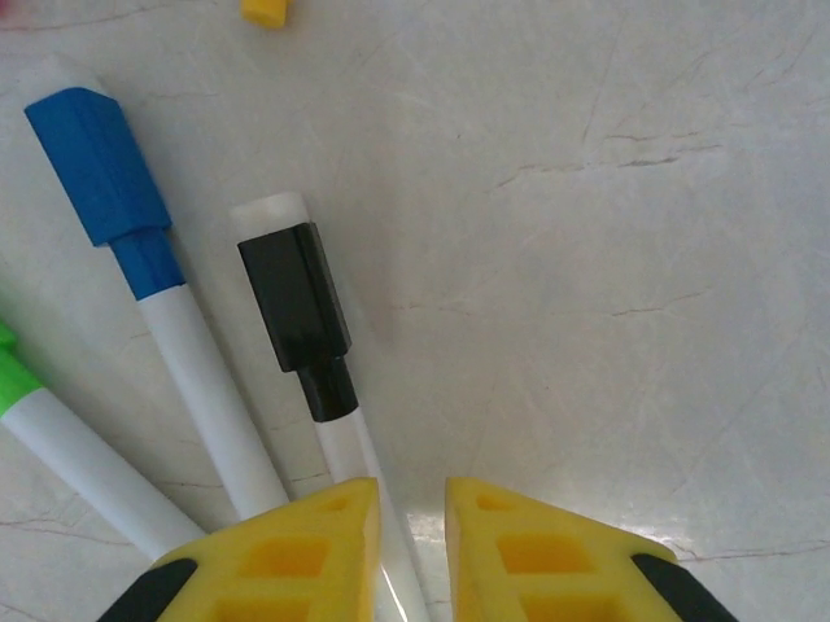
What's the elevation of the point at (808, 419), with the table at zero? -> Roughly 0.0cm.
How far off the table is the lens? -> Roughly 9.5cm.
